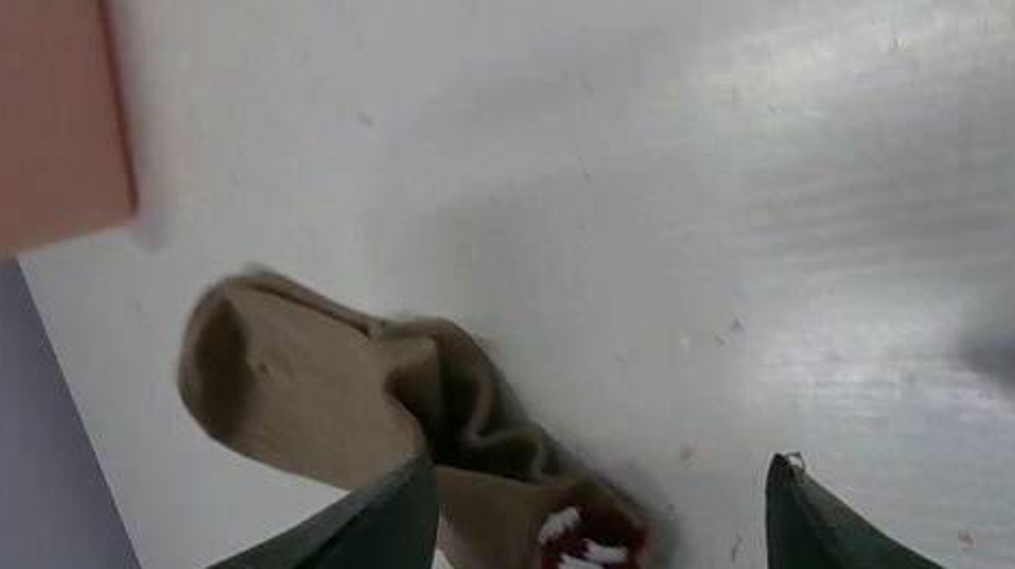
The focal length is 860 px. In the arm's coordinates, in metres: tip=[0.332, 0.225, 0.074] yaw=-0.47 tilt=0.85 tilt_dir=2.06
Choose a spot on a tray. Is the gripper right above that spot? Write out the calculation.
Tray: at (3, 57)
Going straight down, the gripper lands at: (797, 374)
Gap right in the image ≈ -0.342 m
Gap up in the image ≈ 0.056 m
Image right, in the arm's axes = (cos(yaw), sin(yaw)) = (cos(-0.47), sin(-0.47)) = (0.892, -0.453)
Image up, in the arm's axes = (-sin(yaw), cos(yaw)) = (0.453, 0.892)
Move = gap right × image right + gap up × image up = -0.342 × (0.892, -0.453) + 0.056 × (0.453, 0.892) = (-0.280, 0.205) m
Target = tip + move = (0.332, 0.225) + (-0.280, 0.205) = (0.052, 0.430) m
Length of the move = √((-0.280)² + 0.205²) = 0.347 m
Lined up (within 0.02 m)? 0.347 ≥ 0.02, so no
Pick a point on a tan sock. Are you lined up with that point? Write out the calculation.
Tan sock: at (353, 394)
Going straight down, the gripper lands at: (797, 374)
Gap right in the image ≈ -0.170 m
Gap up in the image ≈ -0.054 m
Image right, in the arm's axes = (cos(yaw), sin(yaw)) = (cos(-0.47), sin(-0.47)) = (0.892, -0.453)
Image up, in the arm's axes = (-sin(yaw), cos(yaw)) = (0.453, 0.892)
Move = gap right × image right + gap up × image up = -0.170 × (0.892, -0.453) + (-0.054) × (0.453, 0.892) = (-0.176, 0.029) m
Target = tip + move = (0.332, 0.225) + (-0.176, 0.029) = (0.156, 0.254) m
Length of the move = √((-0.176)² + 0.029²) = 0.178 m
Lined up (within 0.02 m)? 0.178 ≥ 0.02, so no
